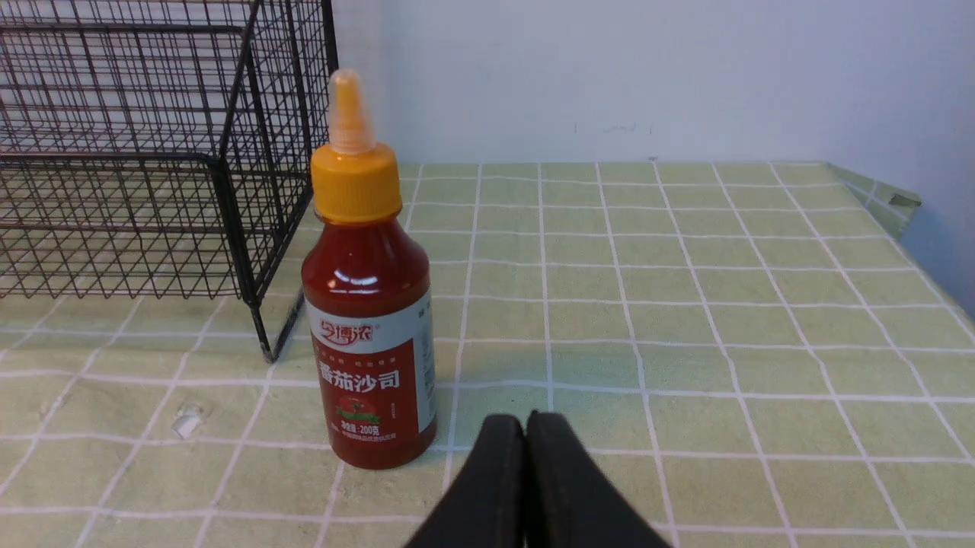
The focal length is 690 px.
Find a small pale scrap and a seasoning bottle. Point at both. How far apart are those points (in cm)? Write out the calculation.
Small pale scrap: pixel (187, 421), depth: about 34.0 cm
Seasoning bottle: pixel (371, 304), depth: about 26.5 cm
Difference across the image: about 12.0 cm
Depth difference = 34.0 - 26.5 = 7.5 cm
Straight-line distance = sqrt(difference across the image^2 + depth difference^2) = sqrt(12.0^2 + 7.5^2) = 14.2 cm
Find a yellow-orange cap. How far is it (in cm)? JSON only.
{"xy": [356, 183], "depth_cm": 24.7}
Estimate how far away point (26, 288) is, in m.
0.428
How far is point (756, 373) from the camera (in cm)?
37.2
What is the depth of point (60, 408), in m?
0.347
